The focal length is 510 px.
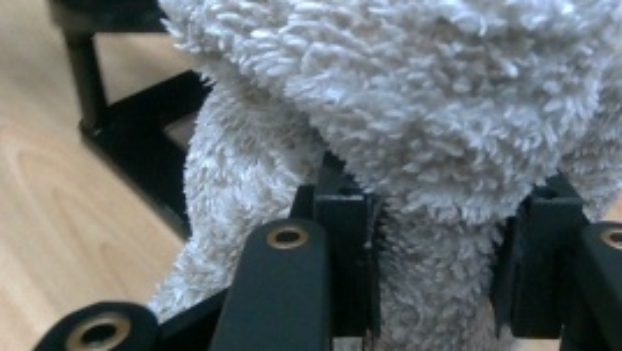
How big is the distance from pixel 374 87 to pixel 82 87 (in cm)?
27.1

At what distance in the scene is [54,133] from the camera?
1.131 feet

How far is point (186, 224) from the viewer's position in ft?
0.983

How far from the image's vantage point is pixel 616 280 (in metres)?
0.059

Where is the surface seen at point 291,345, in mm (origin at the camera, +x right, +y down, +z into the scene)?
(-2, 18, 55)

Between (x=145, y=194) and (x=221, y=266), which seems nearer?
(x=221, y=266)

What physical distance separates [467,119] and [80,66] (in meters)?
0.273

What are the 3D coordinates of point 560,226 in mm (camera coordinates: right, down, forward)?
(39, 8, 75)

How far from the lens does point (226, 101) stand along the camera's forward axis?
10.5cm

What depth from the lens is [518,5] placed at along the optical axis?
0.220ft

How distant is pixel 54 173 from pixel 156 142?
0.060 m

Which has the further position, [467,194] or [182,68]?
[182,68]

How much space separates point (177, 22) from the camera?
92 millimetres

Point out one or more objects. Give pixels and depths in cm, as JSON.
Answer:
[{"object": "cloth", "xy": [430, 54], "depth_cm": 7.3}]

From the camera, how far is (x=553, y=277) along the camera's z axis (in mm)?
77

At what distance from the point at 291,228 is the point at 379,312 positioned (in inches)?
0.97

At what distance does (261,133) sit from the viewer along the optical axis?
0.101m

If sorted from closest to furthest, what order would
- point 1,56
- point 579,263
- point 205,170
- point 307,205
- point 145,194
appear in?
1. point 579,263
2. point 307,205
3. point 205,170
4. point 145,194
5. point 1,56
